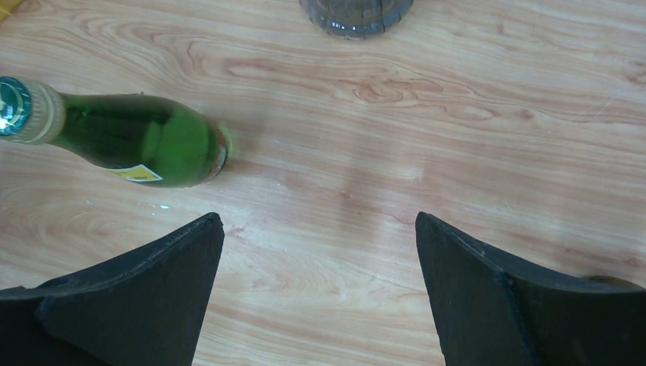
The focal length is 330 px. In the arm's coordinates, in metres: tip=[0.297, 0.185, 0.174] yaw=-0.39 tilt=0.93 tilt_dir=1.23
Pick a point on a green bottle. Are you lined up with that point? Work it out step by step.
Green bottle: at (136, 141)
Going straight down, the gripper lands at: (325, 208)
Offset right in the image ≈ -0.105 m
Offset up in the image ≈ 0.043 m
Image right, in the arm's axes = (cos(yaw), sin(yaw)) = (cos(-0.39), sin(-0.39)) = (0.925, -0.380)
Image up, in the arm's axes = (-sin(yaw), cos(yaw)) = (0.380, 0.925)
Move = offset right × image right + offset up × image up = -0.105 × (0.925, -0.380) + 0.043 × (0.380, 0.925) = (-0.081, 0.080) m
Target = tip + move = (0.297, 0.185) + (-0.081, 0.080) = (0.216, 0.265) m
Distance to move = √((-0.081)² + 0.080²) = 0.114 m
Lined up (within 0.02 m)? 0.114 ≥ 0.02, so no
